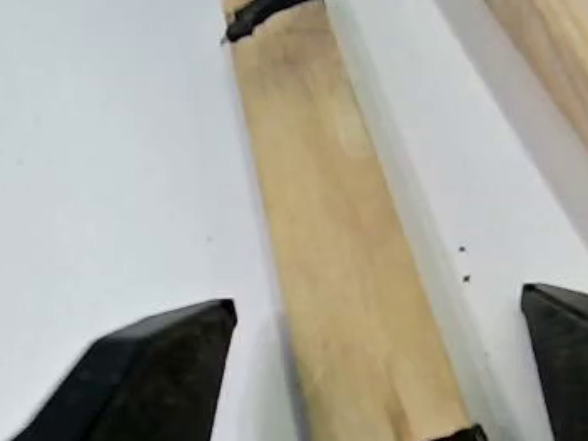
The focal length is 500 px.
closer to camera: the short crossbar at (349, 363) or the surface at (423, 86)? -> The short crossbar at (349, 363)
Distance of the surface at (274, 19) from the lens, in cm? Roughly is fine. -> 15 cm
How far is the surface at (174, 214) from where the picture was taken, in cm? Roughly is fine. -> 14 cm
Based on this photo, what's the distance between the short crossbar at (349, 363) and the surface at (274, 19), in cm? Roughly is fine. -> 10 cm
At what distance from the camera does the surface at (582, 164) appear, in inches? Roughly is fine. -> 4 in
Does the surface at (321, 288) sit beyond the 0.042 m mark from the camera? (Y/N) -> Y
